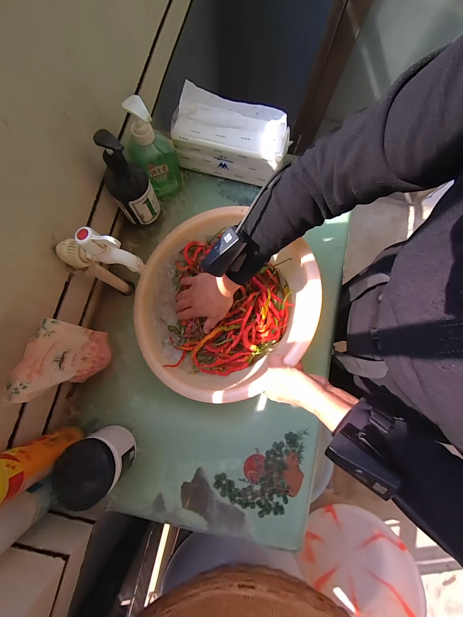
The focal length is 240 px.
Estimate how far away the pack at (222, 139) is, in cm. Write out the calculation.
Opposite edges: (172, 119), (284, 155)
Actual size: about 24.6 cm
Apparent size = sqrt((284 - 172)^2 + (155 - 119)^2) = 118 px
Depth = focal length * actual size / apparent size = 240 * 24.6 / 118 = 50.0 cm
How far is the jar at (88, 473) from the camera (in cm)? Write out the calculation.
Opposite edges: (130, 431), (57, 504)
Actual size: about 16.7 cm
Apparent size = sqrt((130 - 57)^2 + (504 - 431)^2) = 103 px
Depth = focal length * actual size / apparent size = 240 * 16.7 / 103 = 38.9 cm
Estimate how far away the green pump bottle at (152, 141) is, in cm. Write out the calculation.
Opposite edges: (122, 104), (180, 190)
Actual size: about 19.1 cm
Apparent size = sqrt((180 - 122)^2 + (190 - 104)^2) = 104 px
Depth = focal length * actual size / apparent size = 240 * 19.1 / 104 = 44.1 cm
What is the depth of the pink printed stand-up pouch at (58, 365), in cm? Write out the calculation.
Opposite edges: (5, 392), (111, 354)
Actual size: about 18.0 cm
Apparent size = sqrt((111 - 5)^2 + (392 - 354)^2) = 113 px
Depth = focal length * actual size / apparent size = 240 * 18.0 / 113 = 38.2 cm
